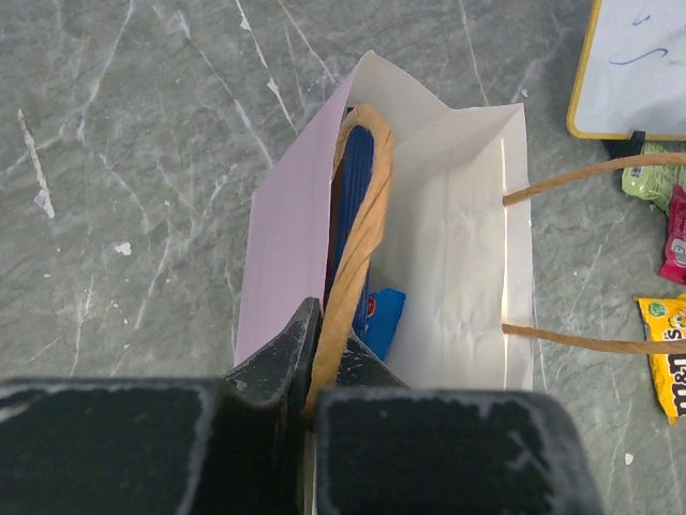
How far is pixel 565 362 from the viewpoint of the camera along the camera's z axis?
0.405 meters

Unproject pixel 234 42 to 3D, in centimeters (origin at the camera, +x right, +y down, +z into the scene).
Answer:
(-10.7, -21.6, 41.4)

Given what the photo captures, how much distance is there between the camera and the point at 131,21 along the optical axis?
40.0cm

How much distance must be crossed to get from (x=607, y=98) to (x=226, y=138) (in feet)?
1.241

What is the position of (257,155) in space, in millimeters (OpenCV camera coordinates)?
(-79, -99, 395)

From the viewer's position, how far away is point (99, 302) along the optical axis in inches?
13.65

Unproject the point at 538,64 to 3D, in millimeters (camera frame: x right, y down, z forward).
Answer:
(223, -221, 471)

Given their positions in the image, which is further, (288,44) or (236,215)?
(288,44)

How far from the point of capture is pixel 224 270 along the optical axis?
369 mm

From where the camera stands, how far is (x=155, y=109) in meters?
0.387

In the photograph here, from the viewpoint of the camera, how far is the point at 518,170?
205mm

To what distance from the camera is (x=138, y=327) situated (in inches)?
13.69

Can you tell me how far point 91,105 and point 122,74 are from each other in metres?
0.041

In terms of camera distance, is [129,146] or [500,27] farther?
[500,27]

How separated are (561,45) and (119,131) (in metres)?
0.487

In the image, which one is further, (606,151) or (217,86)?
(606,151)

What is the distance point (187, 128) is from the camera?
1.274ft

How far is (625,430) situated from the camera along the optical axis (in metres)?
0.401

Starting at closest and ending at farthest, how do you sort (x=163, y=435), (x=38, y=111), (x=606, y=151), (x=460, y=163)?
(x=163, y=435), (x=460, y=163), (x=38, y=111), (x=606, y=151)

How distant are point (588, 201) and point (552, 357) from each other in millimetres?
174

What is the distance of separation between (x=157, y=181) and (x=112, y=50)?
0.138 metres

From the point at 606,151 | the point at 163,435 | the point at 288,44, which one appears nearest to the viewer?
the point at 163,435

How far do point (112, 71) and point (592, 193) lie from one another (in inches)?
19.65
